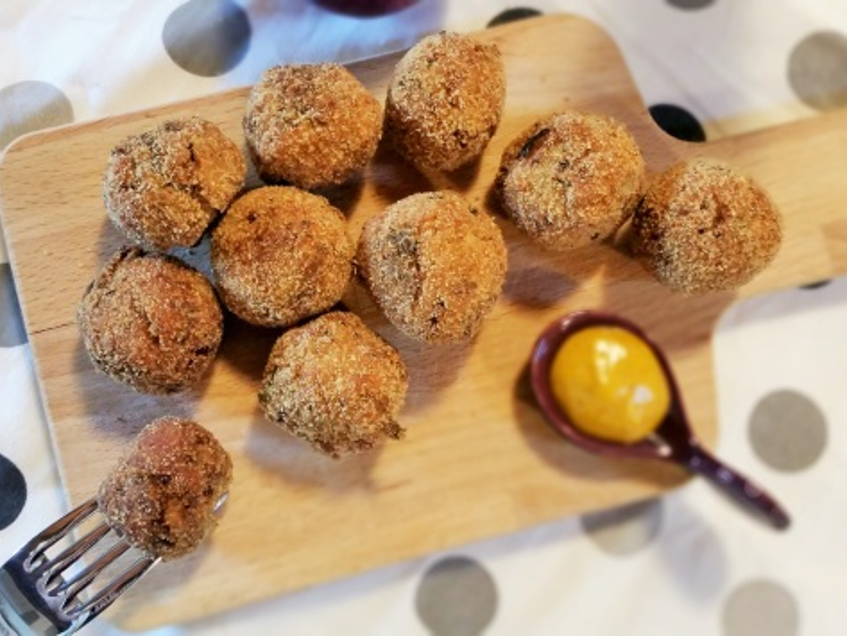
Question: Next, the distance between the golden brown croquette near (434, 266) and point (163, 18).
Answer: about 129 millimeters

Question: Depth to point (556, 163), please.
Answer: about 430 millimeters

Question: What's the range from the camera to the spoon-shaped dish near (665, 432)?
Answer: about 456 millimeters

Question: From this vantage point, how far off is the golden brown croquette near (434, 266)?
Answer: about 415 millimeters

